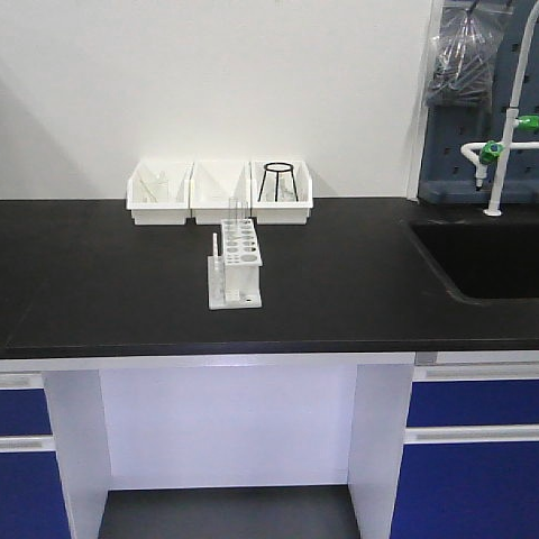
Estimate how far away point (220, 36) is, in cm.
143.9
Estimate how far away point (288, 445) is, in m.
1.535
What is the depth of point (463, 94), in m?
1.446
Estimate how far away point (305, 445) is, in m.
1.526
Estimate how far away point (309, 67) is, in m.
1.475
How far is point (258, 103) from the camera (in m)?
1.503
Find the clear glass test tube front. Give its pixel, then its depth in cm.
(233, 219), 117.2 cm
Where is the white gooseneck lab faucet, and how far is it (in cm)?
(486, 152), 123.5 cm
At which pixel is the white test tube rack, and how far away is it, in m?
(233, 280), 1.069 m
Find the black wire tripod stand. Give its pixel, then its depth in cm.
(266, 168), 154.8 cm
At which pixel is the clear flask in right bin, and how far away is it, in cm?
(285, 191), 152.7 cm
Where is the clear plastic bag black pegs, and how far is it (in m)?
(467, 38), 1.417 m
